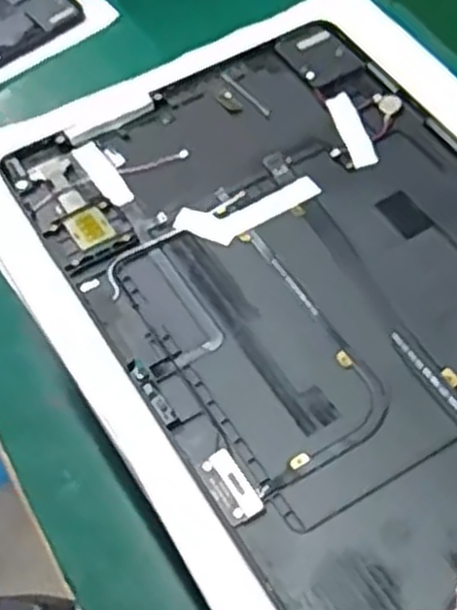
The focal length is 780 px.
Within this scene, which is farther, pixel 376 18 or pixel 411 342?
pixel 376 18

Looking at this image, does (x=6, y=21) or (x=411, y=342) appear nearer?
(x=411, y=342)

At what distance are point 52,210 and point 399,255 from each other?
0.140 m

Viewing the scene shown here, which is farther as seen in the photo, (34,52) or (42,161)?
(34,52)

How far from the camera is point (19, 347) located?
421 millimetres

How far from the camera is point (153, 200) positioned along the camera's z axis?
32.6 cm

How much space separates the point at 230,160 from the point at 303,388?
0.376 ft

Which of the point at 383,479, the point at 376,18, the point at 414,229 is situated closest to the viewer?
the point at 383,479

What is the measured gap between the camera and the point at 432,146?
33.3 centimetres

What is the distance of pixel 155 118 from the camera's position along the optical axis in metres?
0.357

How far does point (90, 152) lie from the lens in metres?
0.347

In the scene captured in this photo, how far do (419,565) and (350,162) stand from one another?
173 mm

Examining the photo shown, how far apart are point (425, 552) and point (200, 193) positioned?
0.560 ft

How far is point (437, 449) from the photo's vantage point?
24.8 centimetres

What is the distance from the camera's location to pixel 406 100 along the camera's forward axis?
347 millimetres

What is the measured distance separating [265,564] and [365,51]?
0.796 ft

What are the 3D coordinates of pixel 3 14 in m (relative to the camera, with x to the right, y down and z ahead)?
(-0.154, -0.198, 0.583)

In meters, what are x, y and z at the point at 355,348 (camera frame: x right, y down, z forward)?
(0.046, 0.016, 0.274)

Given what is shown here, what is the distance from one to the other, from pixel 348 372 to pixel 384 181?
9.4 centimetres

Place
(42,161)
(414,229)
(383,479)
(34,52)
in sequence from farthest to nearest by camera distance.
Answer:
(34,52) → (42,161) → (414,229) → (383,479)

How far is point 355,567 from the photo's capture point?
0.226 meters

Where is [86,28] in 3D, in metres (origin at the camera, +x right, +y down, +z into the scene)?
(-0.094, -0.182, 0.560)

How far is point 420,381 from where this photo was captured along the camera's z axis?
265 mm
